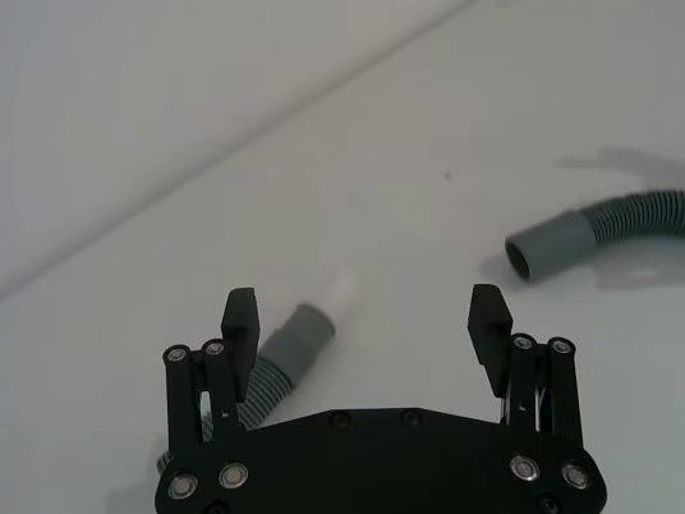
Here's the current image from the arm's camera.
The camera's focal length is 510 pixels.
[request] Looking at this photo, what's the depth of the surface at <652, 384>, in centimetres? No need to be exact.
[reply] Approximately 24cm
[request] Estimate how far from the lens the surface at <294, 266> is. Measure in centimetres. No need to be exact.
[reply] Approximately 33cm
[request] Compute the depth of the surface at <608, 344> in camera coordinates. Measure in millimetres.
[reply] Approximately 257mm
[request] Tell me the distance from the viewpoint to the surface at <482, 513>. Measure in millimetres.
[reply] Approximately 85mm
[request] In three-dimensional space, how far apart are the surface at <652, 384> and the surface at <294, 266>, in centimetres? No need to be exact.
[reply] Approximately 21cm
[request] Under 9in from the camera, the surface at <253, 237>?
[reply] No
